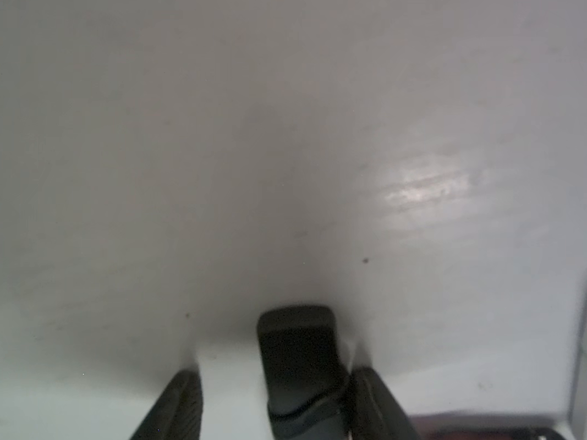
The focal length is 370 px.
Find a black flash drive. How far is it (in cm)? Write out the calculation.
Position in the image: (304, 370)
Endpoints: (268, 399), (346, 388)
Span in the image = √((346 - 268)² + (399 - 388)²) = 79 px
Actual span ≈ 1.8 cm
Depth = focal length × actual span / span in the image = 370 × 1.8 / 79 = 8.4 cm
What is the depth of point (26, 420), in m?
0.101
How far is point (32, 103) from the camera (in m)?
0.063
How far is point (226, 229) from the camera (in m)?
0.075
